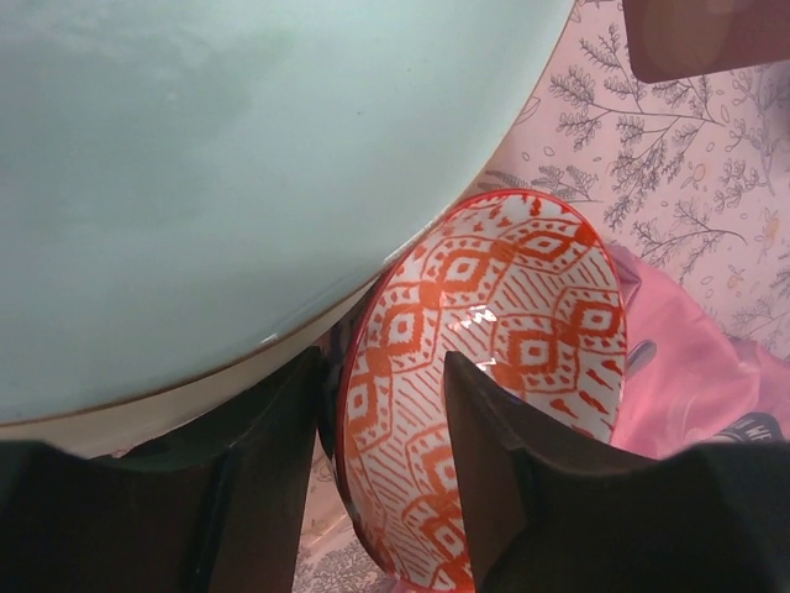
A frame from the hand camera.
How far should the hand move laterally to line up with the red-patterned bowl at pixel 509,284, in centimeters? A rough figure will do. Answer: right by 4 cm
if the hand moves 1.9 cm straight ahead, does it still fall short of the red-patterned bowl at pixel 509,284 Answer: yes
